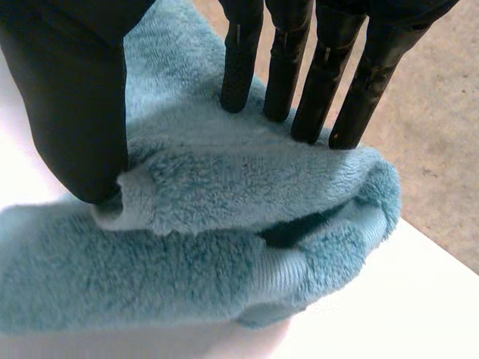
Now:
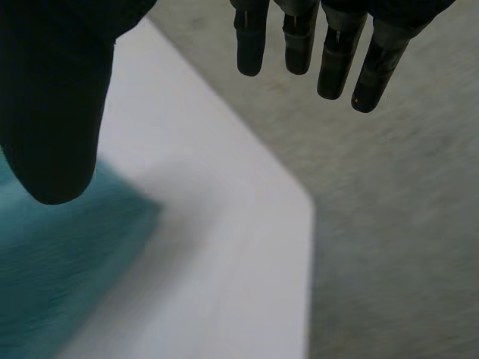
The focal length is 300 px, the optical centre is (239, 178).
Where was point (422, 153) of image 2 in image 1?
out of view
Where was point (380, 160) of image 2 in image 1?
out of view
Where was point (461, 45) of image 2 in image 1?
out of view
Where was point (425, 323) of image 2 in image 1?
out of view
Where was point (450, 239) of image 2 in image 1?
out of view
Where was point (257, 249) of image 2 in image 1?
out of view
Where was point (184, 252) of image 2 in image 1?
out of view
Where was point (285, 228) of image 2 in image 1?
out of view
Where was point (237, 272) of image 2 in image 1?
out of view
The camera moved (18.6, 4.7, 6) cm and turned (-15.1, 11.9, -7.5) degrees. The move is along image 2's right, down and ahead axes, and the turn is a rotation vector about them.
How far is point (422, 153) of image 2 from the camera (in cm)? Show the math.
In image 1: out of view, so can't triangulate
Estimated depth ≈ 58.4 cm
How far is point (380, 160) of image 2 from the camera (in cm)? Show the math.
In image 1: out of view, so can't triangulate
Estimated depth ≈ 61.2 cm
